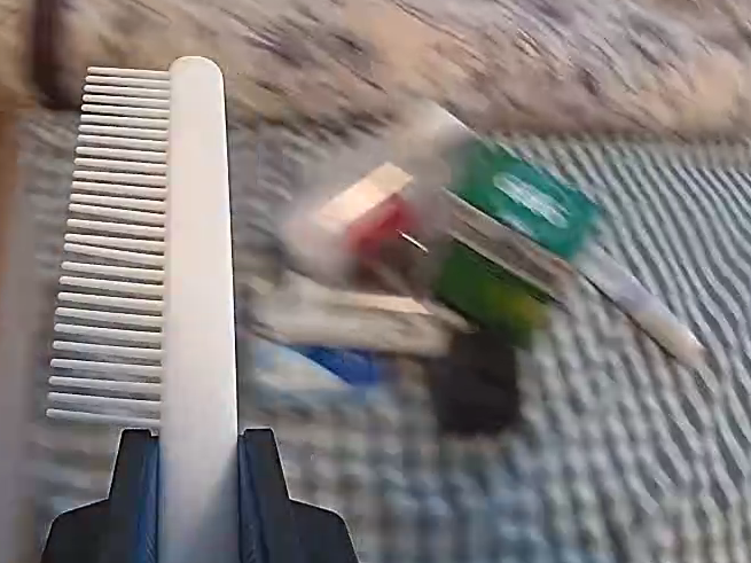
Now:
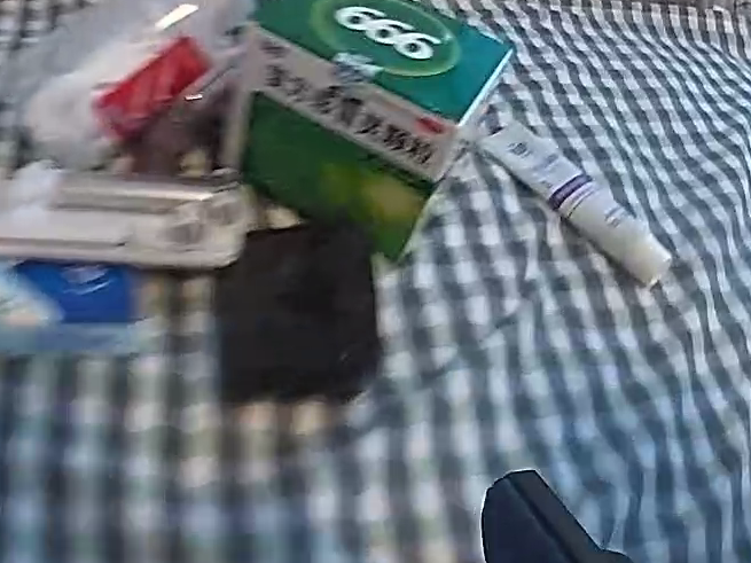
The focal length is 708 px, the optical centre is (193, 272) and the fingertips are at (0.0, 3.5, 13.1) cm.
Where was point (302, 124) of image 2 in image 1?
[475, 258]
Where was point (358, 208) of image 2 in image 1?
[506, 313]
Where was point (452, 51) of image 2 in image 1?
[569, 213]
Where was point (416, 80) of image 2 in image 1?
[552, 238]
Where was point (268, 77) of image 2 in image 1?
[455, 226]
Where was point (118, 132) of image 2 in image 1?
[360, 260]
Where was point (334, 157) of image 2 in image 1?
[492, 280]
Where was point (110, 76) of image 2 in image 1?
[351, 219]
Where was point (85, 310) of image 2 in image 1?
[348, 378]
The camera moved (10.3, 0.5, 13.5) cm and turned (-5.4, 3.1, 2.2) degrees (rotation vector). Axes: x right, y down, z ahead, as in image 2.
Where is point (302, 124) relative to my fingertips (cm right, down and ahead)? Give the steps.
In image 1: (475, 258)
Lens distortion: too large to triangulate
Depth by eye ≈ 26.5 cm
Right of the camera ≈ 4.2 cm
Down from the camera ≈ -5.7 cm
Offset = (right, down, depth) − fingertips = (4.2, -5.7, 26.5) − (0.0, 3.5, 13.1) = (4.2, -9.2, 13.4) cm
Between the fingers? no
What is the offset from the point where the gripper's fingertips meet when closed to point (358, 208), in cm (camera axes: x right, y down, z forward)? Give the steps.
In image 1: (506, 313)
Lens distortion: too large to triangulate
Depth by eye ≈ 27.3 cm
Right of the camera = (x − centre x) × depth / focal length = (358 − 193) × 27.3 / 708 = 6.4 cm
Down from the camera = (y − centre y) × depth / focal length = (208 − 272) × 27.3 / 708 = -2.5 cm
Offset = (right, down, depth) − fingertips = (6.4, -2.5, 27.3) − (0.0, 3.5, 13.1) = (6.4, -6.0, 14.2) cm
Between the fingers? no
